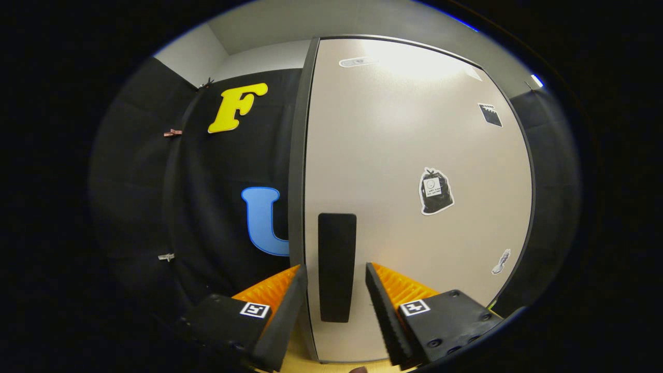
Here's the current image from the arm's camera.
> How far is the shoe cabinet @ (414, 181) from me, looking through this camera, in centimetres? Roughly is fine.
20 centimetres
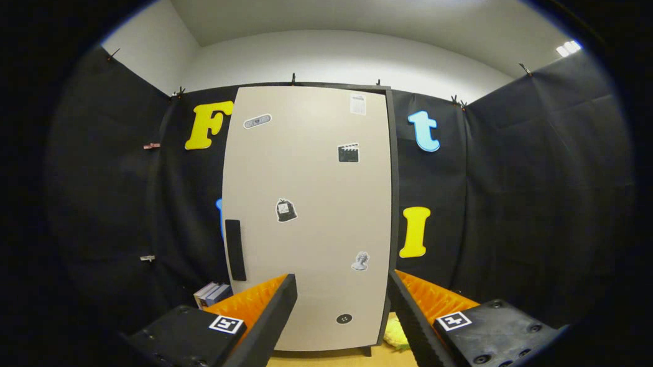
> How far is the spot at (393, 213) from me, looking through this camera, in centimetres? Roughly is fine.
39 centimetres
